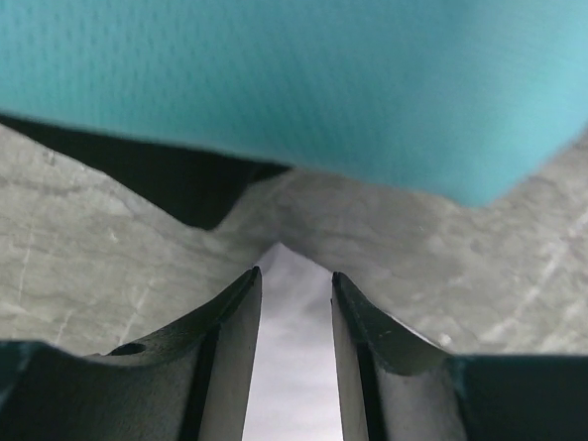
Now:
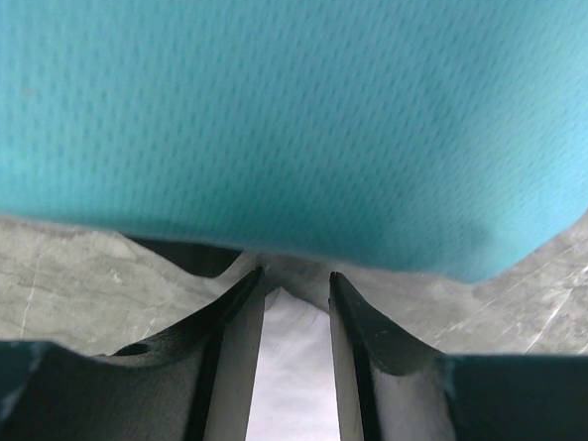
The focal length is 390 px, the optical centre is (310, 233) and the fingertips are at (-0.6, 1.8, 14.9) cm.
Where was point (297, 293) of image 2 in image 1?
[297, 248]
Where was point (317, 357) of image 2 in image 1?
[320, 314]
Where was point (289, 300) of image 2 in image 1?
[288, 257]
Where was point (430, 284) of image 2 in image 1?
[428, 238]
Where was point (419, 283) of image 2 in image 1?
[418, 237]
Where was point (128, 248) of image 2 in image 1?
[124, 205]
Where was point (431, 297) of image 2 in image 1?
[430, 251]
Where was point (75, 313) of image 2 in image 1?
[73, 275]
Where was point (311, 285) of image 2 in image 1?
[311, 240]
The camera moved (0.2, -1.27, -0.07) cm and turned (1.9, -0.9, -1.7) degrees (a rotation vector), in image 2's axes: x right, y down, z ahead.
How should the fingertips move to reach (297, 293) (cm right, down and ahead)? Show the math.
Match in image 1: (297, 248)
Lens distortion: small
Without the rotation = (297, 248) rotated by (-1.9, 0.9, 1.7) degrees = (302, 261)
Parallax in y = 261 - 293 = -32 px
Pixels from centre = 261 - 233 = 28 px
Depth = (focal length * move down - pixels from centre * move ahead) / parallax = (390 * (-1.27) - 28 * (-0.07)) / (-32) = (-495.3 - (-1.96)) / (-32) = -493.34 / (-32) = 15.4 cm
Right of the camera = (x - centre x) * depth / focal length = (297 - 310) * 15.4 / 390 = -0.5 cm
Down from the camera = (y - centre y) * depth / focal length = (293 - 233) * 15.4 / 390 = 2.4 cm
From the fingertips = (right, down, depth) - fingertips = (-0.5, 2.4, 15.4) - (-0.6, 1.8, 14.9) = (0.1, 0.6, 0.5) cm
If I closed now, would that point be between the fingertips? yes
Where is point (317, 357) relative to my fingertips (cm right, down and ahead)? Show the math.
Match in image 1: (320, 314)
Lens distortion: small
Without the rotation = (320, 314) rotated by (-1.9, 0.9, 1.7) degrees = (324, 328)
Parallax in y = 328 - 357 = -29 px
Pixels from centre = 328 - 233 = 95 px
Depth = (focal length * move down - pixels from centre * move ahead) / parallax = (390 * (-1.27) - 95 * (-0.07)) / (-29) = (-495.3 - (-6.65)) / (-29) = -488.65 / (-29) = 16.8 cm
Right of the camera = (x - centre x) * depth / focal length = (317 - 310) * 16.8 / 390 = 0.3 cm
Down from the camera = (y - centre y) * depth / focal length = (357 - 233) * 16.8 / 390 = 5.3 cm
From the fingertips = (right, down, depth) - fingertips = (0.3, 5.3, 16.8) - (-0.6, 1.8, 14.9) = (0.9, 3.5, 1.9) cm
If I closed now, would that point be between the fingertips? no
